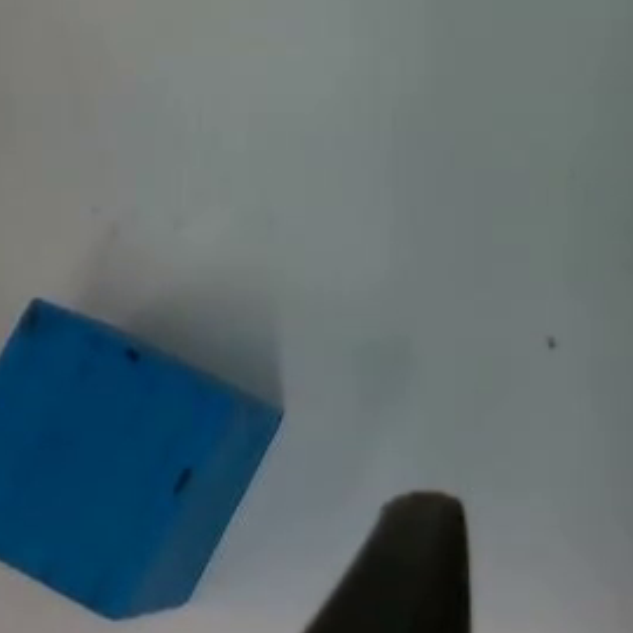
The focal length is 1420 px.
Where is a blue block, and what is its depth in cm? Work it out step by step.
Pixel: (99, 463)
Edge pixels: (37, 581), (158, 350)
Size in pixels = √((158 − 37)² + (581 − 350)²) = 261 px
Actual size ≈ 5.1 cm
Distance = focal length × actual size ÷ size in pixels = 1420 × 5.1 ÷ 261 = 27.7 cm
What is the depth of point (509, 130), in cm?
35.4
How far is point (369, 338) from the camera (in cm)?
34.5
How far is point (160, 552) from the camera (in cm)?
29.1
